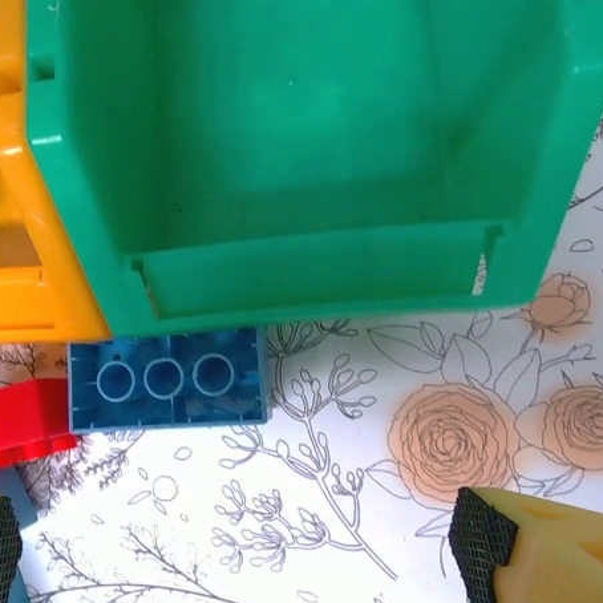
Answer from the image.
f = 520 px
**If the robot shifts sideways to the camera's right, does it go away from or toward the blue brick seen at <166, 383>?**
away from

**When the red brick seen at <13, 423> is spotted after the blue brick seen at <166, 383> during a straight side-to-side glance across the photo, toward which side, right or left, is the glance moving?**
left

